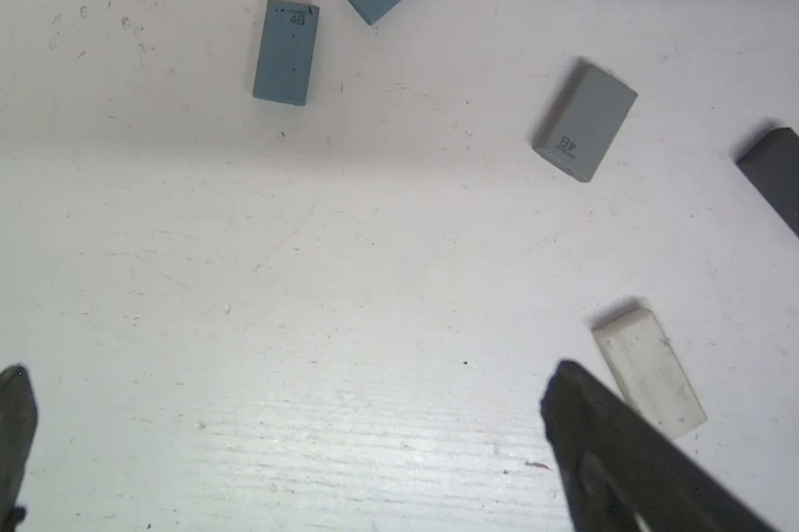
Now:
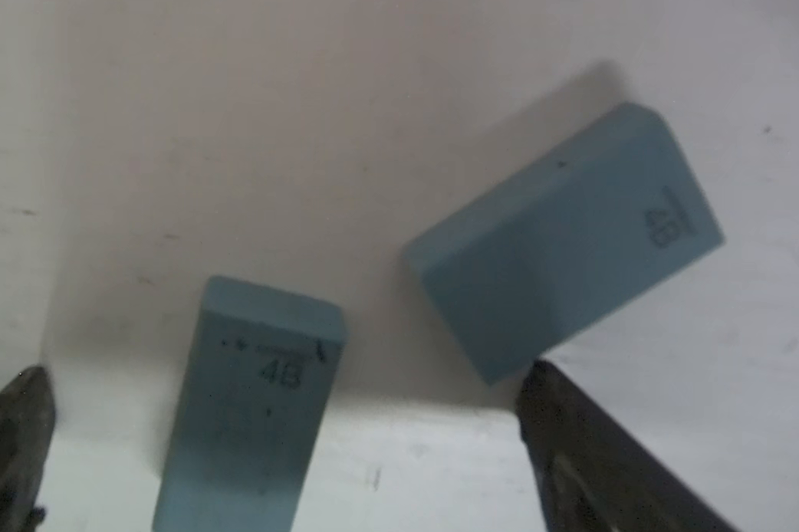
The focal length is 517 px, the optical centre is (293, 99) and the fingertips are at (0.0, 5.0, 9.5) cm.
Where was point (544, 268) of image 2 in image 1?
out of view
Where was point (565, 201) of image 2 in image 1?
out of view
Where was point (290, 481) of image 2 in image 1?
[304, 64]
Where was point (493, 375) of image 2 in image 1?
[371, 21]
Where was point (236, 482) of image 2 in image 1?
[284, 66]
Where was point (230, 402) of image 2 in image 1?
[279, 33]
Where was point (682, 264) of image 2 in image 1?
out of view
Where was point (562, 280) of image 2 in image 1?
out of view
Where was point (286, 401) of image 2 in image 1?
[300, 30]
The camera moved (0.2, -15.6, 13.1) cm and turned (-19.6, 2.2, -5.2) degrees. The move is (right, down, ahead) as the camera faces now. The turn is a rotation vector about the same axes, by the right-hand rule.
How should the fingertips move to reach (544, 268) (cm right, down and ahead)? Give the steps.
In image 1: out of view, so can't triangulate
Depth by eye ≈ 8.3 cm
Right of the camera ≈ 4.0 cm
Down from the camera ≈ 2.5 cm
From the fingertips = (right, down, depth) − fingertips = (4.0, 2.5, 8.3) − (0.0, 5.0, 9.5) = (4.0, -2.5, -1.2) cm
Between the fingers? no
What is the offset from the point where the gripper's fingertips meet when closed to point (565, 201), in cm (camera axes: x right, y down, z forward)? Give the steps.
In image 1: out of view, so can't triangulate
Depth by eye ≈ 8.0 cm
Right of the camera = (x − centre x) × depth / focal length = (565 − 293) × 8.0 / 517 = 4.2 cm
Down from the camera = (y − centre y) × depth / focal length = (201 − 99) × 8.0 / 517 = 1.6 cm
From the fingertips = (right, down, depth) − fingertips = (4.2, 1.6, 8.0) − (0.0, 5.0, 9.5) = (4.2, -3.4, -1.5) cm
Between the fingers? no
